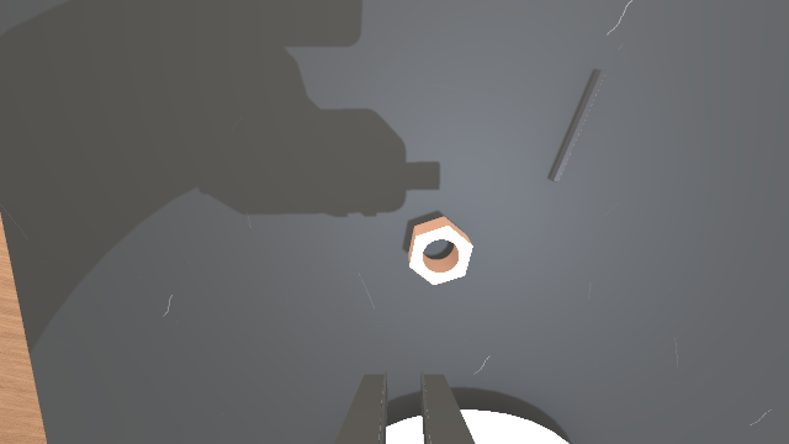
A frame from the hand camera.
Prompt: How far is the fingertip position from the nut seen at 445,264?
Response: 101 millimeters

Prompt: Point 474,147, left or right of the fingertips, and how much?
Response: Right by 39 millimeters

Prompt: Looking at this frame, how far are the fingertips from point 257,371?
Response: 178 millimeters

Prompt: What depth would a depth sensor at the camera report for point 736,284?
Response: 196 millimeters

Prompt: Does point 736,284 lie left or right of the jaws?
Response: Right

